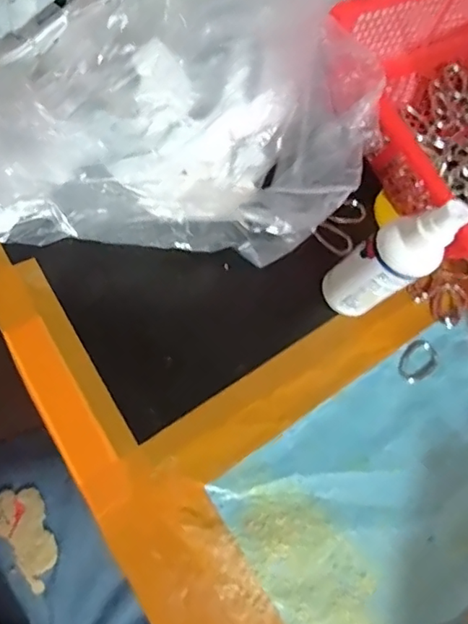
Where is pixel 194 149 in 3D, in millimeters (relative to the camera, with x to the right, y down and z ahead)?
(-32, -124, 386)

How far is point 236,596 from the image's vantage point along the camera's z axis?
0.34m

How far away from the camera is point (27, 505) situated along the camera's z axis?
42.4cm

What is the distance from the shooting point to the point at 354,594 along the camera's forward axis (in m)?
0.36

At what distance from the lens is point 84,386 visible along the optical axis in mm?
360

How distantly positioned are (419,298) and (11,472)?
0.36 m

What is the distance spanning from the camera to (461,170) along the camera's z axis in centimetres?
47.3

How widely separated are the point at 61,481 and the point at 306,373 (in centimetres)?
21.7

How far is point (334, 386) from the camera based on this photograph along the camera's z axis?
40.5 centimetres

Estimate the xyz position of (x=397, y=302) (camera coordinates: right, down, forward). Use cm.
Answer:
(11.5, -1.3, 44.1)

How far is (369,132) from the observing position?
1.261ft

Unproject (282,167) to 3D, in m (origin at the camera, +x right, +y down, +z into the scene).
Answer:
(0.031, -0.111, 0.400)

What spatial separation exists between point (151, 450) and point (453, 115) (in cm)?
38.5

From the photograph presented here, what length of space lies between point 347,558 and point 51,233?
0.28 metres

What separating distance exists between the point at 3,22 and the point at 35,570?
45.7cm

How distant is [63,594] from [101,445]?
0.15 metres

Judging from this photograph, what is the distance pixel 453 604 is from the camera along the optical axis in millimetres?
380

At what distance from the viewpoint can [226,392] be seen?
382mm
